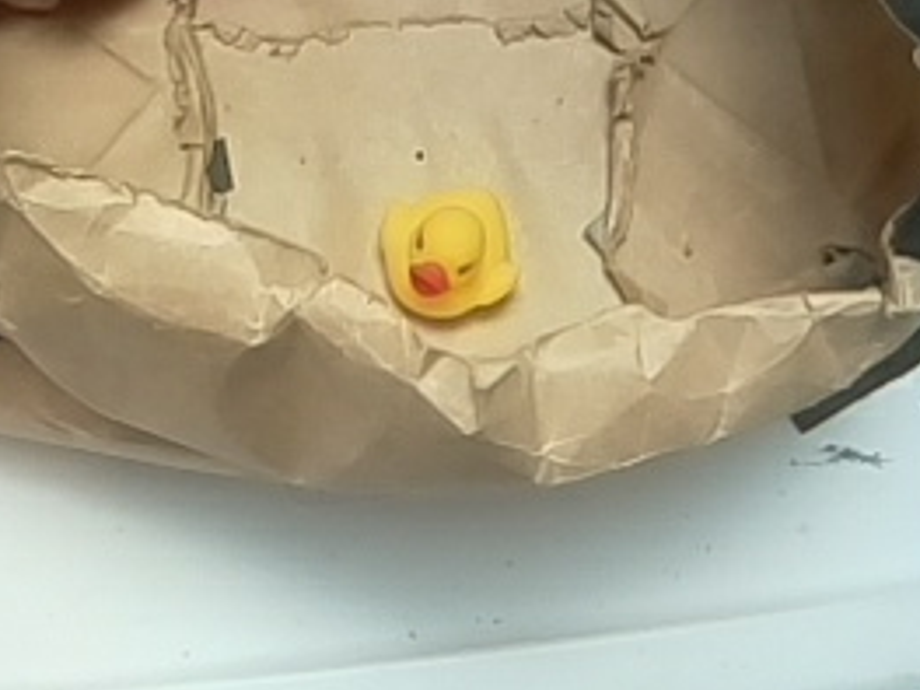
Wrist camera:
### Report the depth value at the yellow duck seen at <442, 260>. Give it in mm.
Approximately 275 mm.

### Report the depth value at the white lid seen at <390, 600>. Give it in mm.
Approximately 286 mm.

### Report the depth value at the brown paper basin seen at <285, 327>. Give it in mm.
Approximately 187 mm.

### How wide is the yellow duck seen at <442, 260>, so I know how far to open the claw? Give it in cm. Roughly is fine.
Approximately 3 cm.

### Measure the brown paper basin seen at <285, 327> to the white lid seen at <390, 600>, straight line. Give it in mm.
Approximately 117 mm.

